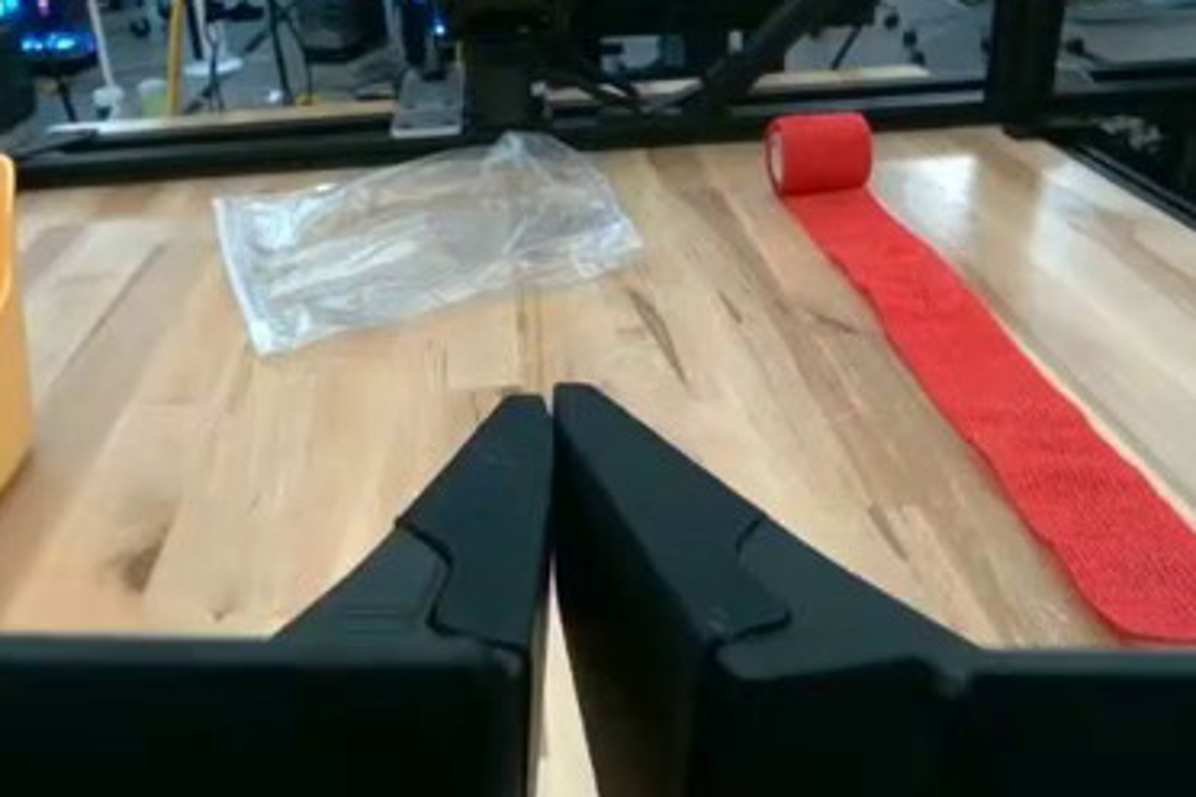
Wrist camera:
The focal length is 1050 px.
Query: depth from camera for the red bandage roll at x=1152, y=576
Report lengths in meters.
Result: That's 0.326 m.
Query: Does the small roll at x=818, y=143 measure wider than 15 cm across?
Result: No.
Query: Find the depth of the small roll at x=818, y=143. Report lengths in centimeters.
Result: 64.1 cm from the camera.
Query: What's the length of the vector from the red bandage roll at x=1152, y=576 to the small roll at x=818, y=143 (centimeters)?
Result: Somewhere around 36.0 cm.
